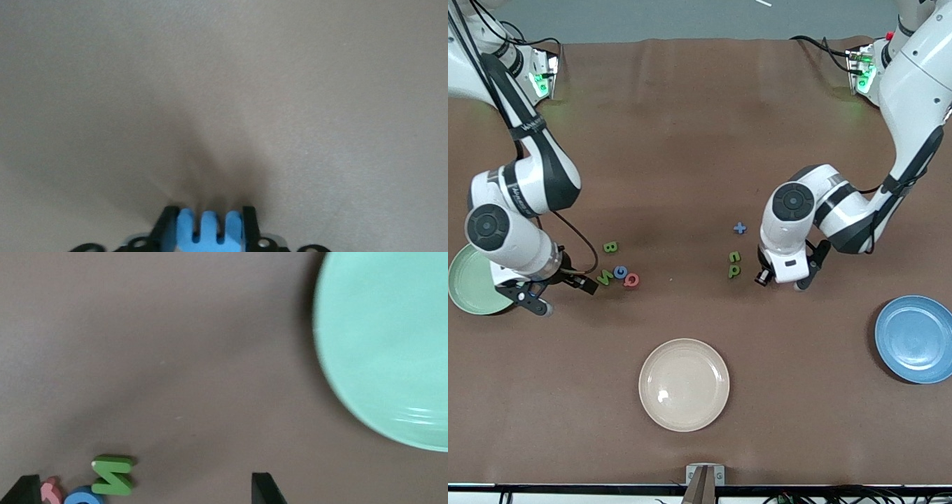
TCP approach offset of the mint plate at (403,309) (centimeters): 9.3
gripper-frame vertical shift to the mint plate at (403,309) (centimeters; use signs: + is down): -7.6
the mint plate at (403,309) L/R of the jaws: right
